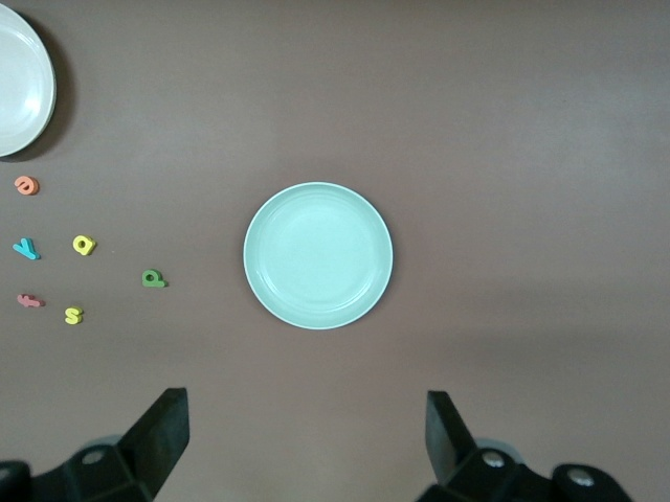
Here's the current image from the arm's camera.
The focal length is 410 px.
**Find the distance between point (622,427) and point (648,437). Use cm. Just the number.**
4.0

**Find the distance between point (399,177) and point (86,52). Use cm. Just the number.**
45.1

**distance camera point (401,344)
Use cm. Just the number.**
57.3

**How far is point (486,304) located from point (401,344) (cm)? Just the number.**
13.0

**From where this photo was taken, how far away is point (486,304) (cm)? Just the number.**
56.0

